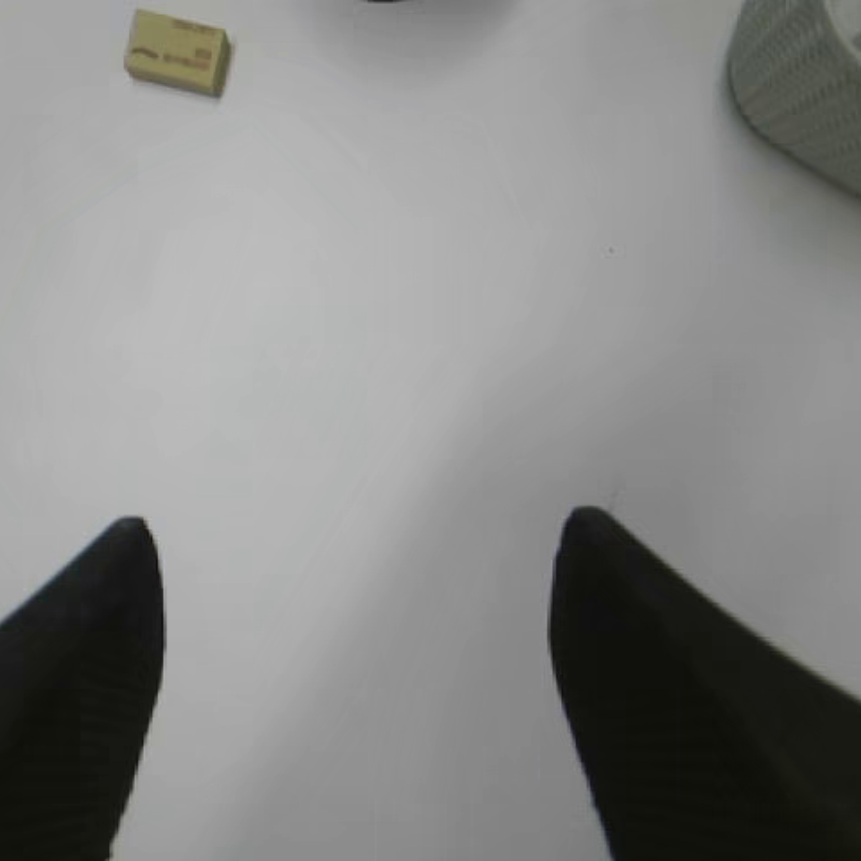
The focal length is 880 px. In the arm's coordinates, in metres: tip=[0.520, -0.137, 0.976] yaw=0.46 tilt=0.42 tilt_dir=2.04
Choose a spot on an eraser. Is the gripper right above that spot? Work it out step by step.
Eraser: at (174, 52)
Where the gripper would land: (356, 466)
Offset right in the image: about -0.060 m
Offset up in the image: about 0.144 m
Image right, in the arm's axes = (cos(yaw), sin(yaw)) = (cos(0.46), sin(0.46)) = (0.896, 0.444)
Image up, in the arm's axes = (-sin(yaw), cos(yaw)) = (-0.444, 0.896)
Move = offset right * image right + offset up * image up = -0.060 * (0.896, 0.444) + 0.144 * (-0.444, 0.896) = (-0.118, 0.102) m
New position = tip + move = (0.520, -0.137) + (-0.118, 0.102) = (0.402, -0.035) m
Distance to move = sqrt((-0.118)^2 + 0.102^2) = 0.156 m
Lined up (within 0.02 m)? 0.156 >= 0.02, so no
